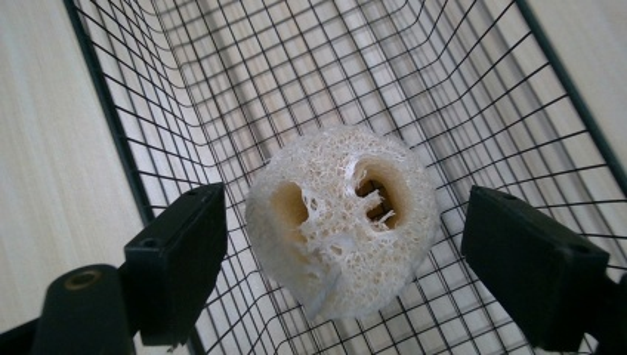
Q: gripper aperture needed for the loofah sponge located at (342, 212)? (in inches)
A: 2.3in
